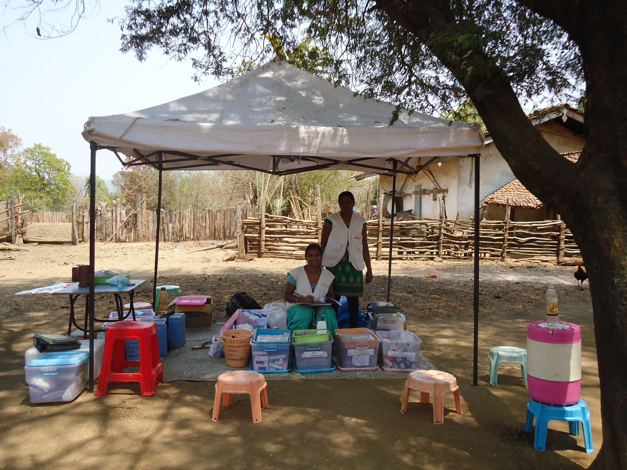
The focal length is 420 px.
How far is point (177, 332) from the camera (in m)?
4.34
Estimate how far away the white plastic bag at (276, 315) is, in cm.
422.3
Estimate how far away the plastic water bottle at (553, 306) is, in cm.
267.6
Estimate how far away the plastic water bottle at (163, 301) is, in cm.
526.2
